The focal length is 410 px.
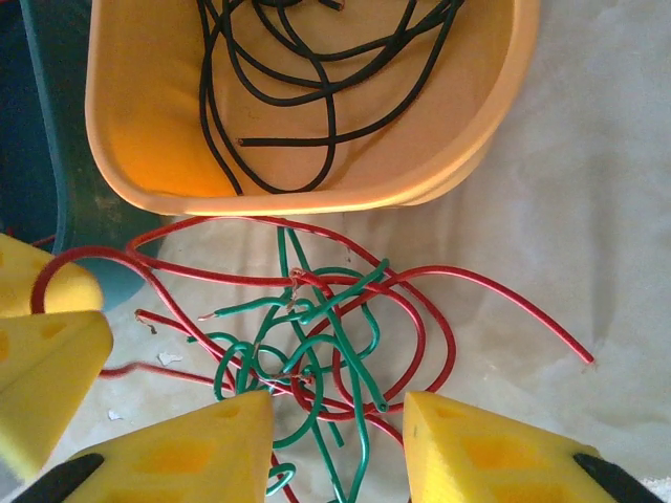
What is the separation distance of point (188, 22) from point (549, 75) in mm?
169

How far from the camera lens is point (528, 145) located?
0.16 metres

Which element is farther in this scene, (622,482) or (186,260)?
(186,260)

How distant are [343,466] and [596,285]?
0.412 ft

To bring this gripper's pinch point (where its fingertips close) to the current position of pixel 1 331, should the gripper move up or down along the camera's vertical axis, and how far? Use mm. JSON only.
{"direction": "up", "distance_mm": 18}

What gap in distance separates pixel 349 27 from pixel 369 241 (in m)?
0.10

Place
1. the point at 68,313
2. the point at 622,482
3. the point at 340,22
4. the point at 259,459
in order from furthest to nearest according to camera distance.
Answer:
the point at 340,22 → the point at 68,313 → the point at 259,459 → the point at 622,482

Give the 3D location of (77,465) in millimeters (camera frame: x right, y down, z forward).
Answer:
(-38, 31, 61)

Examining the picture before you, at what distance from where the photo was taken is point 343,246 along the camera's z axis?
18.7 centimetres

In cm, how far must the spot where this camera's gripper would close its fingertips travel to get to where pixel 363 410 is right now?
8.2

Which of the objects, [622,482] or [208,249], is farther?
[208,249]

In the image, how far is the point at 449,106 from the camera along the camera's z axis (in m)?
0.17

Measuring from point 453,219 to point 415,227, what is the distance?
0.052 feet

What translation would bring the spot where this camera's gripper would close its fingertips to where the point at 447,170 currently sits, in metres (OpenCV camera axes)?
(0.028, -0.058, 0.013)

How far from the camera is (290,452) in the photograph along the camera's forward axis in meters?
0.19

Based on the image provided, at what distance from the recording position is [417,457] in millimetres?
79

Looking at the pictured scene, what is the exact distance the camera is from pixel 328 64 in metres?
0.19

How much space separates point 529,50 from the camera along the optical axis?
3.94 inches

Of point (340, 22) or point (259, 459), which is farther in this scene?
point (340, 22)

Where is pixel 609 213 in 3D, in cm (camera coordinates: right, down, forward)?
(9.9, -1.5, 14.7)

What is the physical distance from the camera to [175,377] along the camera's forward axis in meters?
0.22

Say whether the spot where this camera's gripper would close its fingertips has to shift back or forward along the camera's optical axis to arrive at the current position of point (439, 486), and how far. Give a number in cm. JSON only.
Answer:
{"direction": "back", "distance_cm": 2.8}

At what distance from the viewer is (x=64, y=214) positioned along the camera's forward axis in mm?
163

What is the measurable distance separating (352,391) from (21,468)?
109 millimetres

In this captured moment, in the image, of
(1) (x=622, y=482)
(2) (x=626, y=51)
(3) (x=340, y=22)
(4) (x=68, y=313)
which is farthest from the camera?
(3) (x=340, y=22)

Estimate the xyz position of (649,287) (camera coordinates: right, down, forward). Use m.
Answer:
(0.108, 0.011, 0.141)

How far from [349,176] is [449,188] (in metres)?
0.05
